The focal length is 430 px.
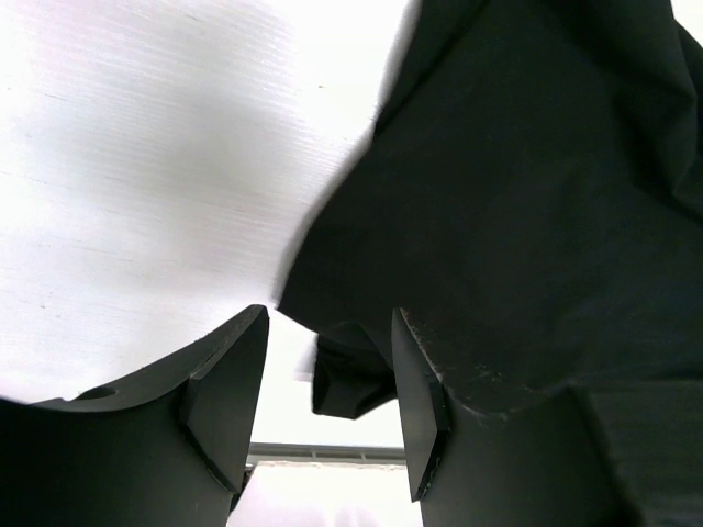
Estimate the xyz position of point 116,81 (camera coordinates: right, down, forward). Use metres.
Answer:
(-0.095, -0.078, 0.179)

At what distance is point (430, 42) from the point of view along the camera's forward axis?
0.19 m

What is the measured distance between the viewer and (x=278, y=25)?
0.18m

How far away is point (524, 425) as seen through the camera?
0.04 m

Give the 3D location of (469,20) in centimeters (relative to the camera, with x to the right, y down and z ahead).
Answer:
(5.4, -10.7, 18.4)

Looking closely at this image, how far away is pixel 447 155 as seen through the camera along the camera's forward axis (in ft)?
0.73

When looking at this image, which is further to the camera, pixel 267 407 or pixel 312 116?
pixel 267 407

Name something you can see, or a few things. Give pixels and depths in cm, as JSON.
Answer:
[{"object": "shorts", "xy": [527, 198], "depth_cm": 24.2}]

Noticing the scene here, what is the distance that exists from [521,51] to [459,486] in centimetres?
19.3

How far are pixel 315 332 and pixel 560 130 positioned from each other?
18.9cm

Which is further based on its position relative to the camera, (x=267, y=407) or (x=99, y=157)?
(x=267, y=407)

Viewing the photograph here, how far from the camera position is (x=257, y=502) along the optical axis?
1.427 feet

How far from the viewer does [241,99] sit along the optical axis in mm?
192

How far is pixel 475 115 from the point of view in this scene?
211 mm

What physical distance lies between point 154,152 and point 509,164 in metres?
0.18

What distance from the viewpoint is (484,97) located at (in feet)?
0.67

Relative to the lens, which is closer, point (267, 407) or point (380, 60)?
point (380, 60)

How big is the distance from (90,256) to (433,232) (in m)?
0.19
